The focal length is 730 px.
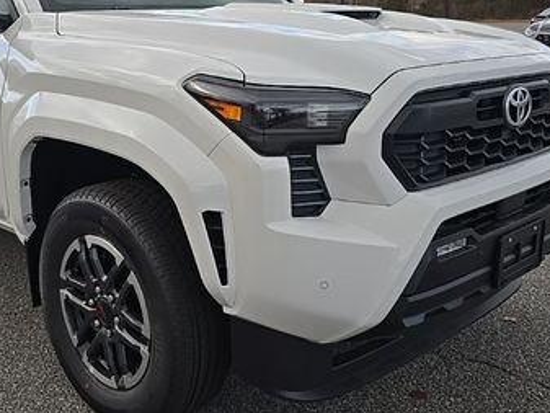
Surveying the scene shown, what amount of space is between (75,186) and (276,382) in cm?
119

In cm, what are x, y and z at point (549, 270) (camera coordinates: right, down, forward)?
(147, 34, 413)

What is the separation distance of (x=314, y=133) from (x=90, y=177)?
1.14m

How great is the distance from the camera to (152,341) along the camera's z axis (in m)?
2.30

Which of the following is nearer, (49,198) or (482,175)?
(482,175)

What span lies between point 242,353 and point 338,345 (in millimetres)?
288

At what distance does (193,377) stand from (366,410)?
78 cm

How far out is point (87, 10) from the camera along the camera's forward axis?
9.47 feet

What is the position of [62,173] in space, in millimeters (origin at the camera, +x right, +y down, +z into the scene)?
(-826, -126, 2780)

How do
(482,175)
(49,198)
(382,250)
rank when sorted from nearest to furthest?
1. (382,250)
2. (482,175)
3. (49,198)

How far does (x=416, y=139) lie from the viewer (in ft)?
7.06

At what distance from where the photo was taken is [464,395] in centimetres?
287

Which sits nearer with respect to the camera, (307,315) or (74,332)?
(307,315)

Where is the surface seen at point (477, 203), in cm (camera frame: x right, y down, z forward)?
(60, -1, 224)

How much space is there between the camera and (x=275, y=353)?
213cm

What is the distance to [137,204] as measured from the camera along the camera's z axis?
2.30m

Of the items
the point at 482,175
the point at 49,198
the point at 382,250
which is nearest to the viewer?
the point at 382,250

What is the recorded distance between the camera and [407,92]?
2073 millimetres

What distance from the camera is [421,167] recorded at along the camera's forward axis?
2.18 metres

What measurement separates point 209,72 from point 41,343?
1.69 m

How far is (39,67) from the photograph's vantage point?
259 centimetres

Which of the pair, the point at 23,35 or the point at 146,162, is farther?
the point at 23,35

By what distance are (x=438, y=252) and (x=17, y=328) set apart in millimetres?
2073
